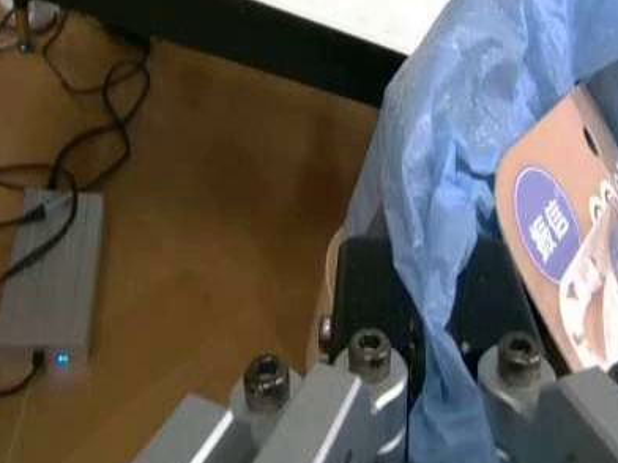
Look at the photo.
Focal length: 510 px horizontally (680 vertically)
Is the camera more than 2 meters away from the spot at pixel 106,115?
no
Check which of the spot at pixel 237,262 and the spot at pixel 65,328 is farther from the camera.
spot at pixel 237,262
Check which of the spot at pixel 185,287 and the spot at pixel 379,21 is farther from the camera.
spot at pixel 185,287
